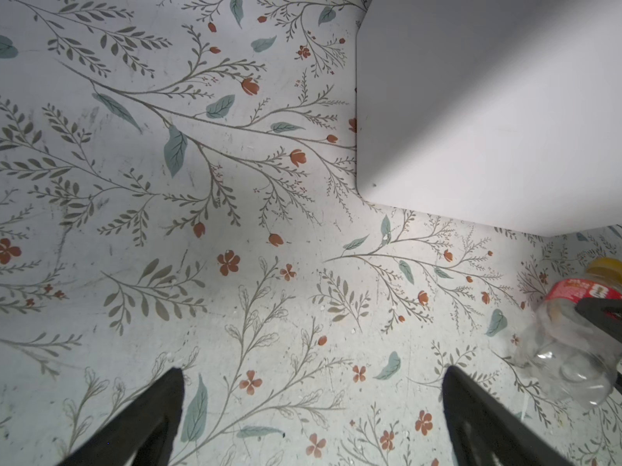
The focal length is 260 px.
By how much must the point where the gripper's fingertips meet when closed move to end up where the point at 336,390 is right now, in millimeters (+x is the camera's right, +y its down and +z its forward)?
(19, 60, 103)

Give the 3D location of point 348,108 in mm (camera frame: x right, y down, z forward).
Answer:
(38, -119, 267)

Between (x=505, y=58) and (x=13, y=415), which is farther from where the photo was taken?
(x=13, y=415)

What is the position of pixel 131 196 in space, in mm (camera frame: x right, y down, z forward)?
(-127, -24, 185)

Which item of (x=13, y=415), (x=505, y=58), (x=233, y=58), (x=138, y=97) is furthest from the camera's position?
(x=233, y=58)

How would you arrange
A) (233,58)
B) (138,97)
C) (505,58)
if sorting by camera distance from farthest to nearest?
(233,58) → (138,97) → (505,58)

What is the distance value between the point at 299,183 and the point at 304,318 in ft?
0.347

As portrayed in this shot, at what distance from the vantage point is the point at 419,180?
0.636ft

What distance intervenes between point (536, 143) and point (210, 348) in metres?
0.229

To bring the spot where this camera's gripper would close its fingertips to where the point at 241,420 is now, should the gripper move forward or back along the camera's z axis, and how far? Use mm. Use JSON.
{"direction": "forward", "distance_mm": 79}

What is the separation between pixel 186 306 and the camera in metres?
0.179

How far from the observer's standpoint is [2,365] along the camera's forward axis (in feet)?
0.474

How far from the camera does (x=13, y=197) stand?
164mm

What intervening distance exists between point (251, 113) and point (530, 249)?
33.7cm

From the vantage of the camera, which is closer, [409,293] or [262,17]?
[409,293]

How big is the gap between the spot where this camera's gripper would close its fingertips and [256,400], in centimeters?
10.8

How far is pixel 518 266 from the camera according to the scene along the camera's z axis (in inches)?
11.39

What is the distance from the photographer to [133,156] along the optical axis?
7.55 inches

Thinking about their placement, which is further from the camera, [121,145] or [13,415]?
[121,145]

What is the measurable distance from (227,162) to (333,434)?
20.9cm

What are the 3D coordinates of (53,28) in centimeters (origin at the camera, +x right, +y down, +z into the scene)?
(-19.1, -14.2, 19.6)

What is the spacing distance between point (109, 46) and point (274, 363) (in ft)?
0.853

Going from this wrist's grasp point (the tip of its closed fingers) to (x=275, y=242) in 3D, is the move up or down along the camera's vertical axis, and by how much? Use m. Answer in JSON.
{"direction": "up", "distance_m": 0.044}

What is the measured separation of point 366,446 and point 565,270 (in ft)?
1.018

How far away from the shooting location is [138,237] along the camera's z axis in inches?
7.09

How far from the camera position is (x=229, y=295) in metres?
0.190

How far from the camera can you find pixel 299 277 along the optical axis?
209mm
